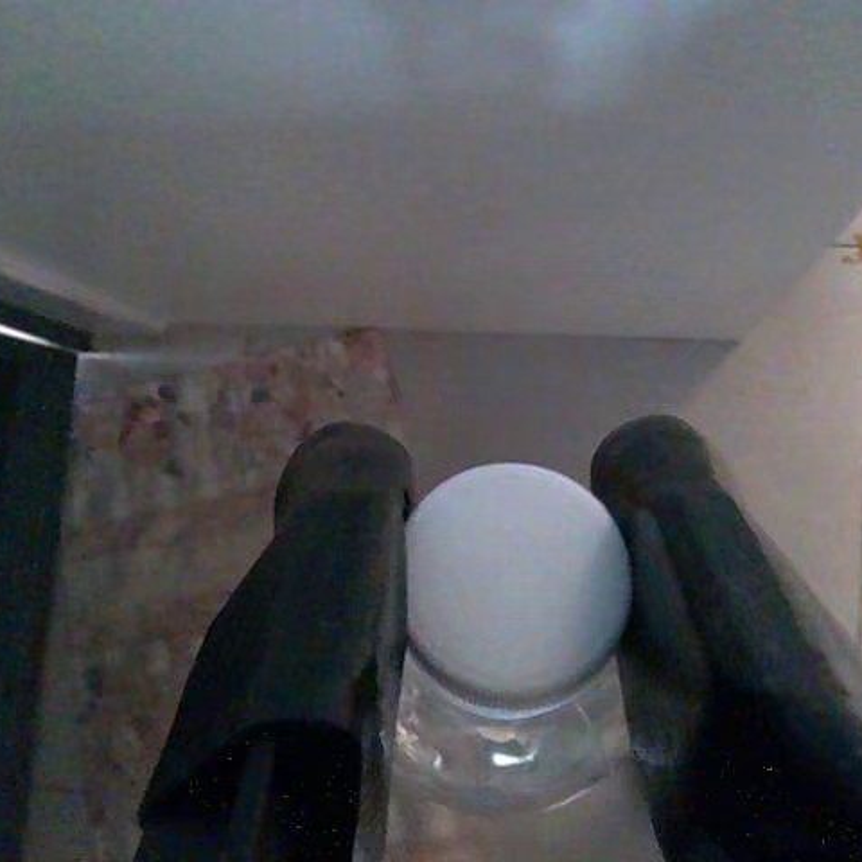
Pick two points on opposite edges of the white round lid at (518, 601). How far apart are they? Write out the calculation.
Actual size ~ 2.7 cm
Endpoints: (518, 464), (518, 704)
Size in the image = 704 - 464 = 240 px
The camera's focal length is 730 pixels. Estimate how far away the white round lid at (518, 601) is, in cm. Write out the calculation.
Depth = focal length * actual size / size in the image = 730 * 2.7 / 240 = 8.2 cm
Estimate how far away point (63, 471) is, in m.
0.753
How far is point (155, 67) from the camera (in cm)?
26.8
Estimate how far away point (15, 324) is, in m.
0.689
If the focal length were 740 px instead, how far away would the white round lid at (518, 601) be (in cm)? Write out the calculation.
Depth = focal length * actual size / size in the image = 740 * 2.7 / 240 = 8.3 cm
